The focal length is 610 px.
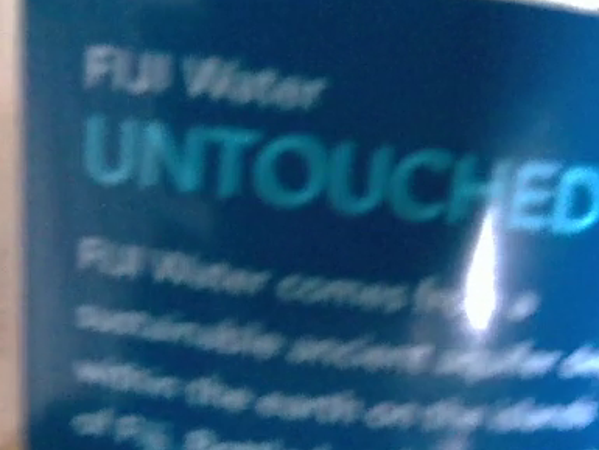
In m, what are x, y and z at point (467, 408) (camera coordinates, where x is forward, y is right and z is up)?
(0.046, 0.013, -0.014)

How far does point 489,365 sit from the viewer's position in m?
0.05

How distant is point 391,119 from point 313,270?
12 mm

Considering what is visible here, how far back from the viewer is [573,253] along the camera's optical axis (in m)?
0.05

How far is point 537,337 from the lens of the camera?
0.05m

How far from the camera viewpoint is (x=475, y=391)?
1.82 inches

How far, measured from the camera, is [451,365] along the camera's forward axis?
0.151 ft

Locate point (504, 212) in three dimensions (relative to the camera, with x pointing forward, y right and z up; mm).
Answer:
(45, 15, 1)

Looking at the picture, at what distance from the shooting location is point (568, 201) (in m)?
0.04

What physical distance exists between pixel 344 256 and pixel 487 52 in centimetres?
1.7

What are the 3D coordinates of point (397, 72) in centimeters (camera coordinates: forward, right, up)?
(4.3, 0.7, 1.0)

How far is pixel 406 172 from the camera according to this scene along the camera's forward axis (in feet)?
0.14

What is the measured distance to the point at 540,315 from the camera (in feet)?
0.15

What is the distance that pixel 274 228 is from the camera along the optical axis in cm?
4.4

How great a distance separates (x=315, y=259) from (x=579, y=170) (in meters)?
0.02
